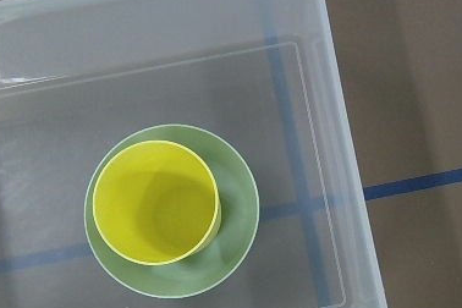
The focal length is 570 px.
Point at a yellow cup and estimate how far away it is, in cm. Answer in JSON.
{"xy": [155, 197], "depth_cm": 41.8}
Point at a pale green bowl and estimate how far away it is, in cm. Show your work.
Position in the image: (198, 273)
Opposite edges: (171, 125), (171, 297)
Apparent size = 297 - 125 = 172 px
Physical size: about 11.8 cm
Distance = focal length * physical size / apparent size = 570 * 11.8 / 172 = 39.1 cm
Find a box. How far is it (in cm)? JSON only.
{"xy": [27, 84], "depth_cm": 43.8}
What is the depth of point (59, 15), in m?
0.362
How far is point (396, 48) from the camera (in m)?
0.441
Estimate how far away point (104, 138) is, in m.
0.436
